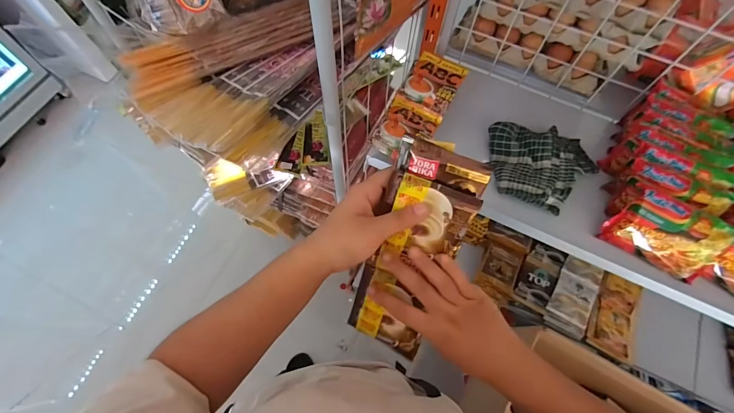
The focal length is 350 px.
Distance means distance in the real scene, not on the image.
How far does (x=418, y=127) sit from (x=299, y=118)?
7.43 inches

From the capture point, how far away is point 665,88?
1.873ft

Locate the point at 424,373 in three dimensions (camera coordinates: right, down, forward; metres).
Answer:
(0.149, 0.431, 0.912)

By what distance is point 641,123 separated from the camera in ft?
1.752

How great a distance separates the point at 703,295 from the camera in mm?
517

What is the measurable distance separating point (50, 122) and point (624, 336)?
2369 mm

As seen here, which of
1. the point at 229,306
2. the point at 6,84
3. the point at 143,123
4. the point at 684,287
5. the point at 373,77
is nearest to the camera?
the point at 229,306

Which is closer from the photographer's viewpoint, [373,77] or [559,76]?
[559,76]

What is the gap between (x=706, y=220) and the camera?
0.481 meters

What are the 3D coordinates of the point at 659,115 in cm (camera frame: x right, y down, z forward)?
(45.0, -14.1, 54.5)

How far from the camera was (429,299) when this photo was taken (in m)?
0.348

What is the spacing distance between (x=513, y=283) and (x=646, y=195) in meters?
0.404

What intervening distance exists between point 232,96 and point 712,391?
119.8 centimetres

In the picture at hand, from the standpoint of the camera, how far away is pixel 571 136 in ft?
2.555

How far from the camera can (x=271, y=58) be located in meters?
0.518

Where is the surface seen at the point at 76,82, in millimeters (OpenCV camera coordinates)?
(-1410, -601, 1716)

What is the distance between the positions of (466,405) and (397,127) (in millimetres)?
696

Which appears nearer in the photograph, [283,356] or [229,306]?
[229,306]

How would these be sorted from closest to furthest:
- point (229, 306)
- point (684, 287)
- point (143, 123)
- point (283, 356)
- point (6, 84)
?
point (229, 306) → point (143, 123) → point (684, 287) → point (283, 356) → point (6, 84)

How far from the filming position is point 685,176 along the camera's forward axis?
19.80 inches

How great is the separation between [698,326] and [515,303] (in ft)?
1.451

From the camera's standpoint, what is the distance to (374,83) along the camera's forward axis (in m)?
0.793

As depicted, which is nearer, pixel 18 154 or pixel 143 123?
pixel 143 123
